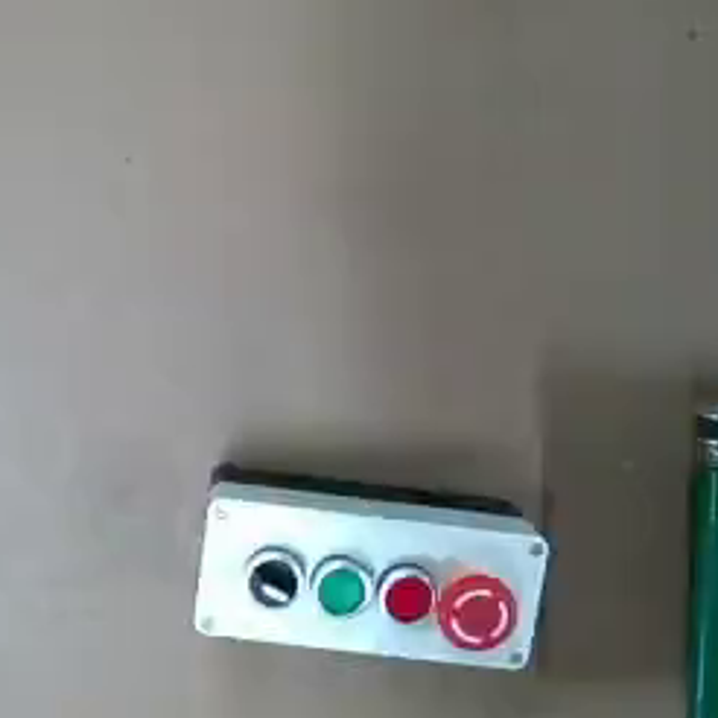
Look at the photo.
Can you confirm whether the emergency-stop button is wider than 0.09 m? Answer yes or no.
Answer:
No.
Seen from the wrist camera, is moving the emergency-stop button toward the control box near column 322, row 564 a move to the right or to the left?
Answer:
Left.
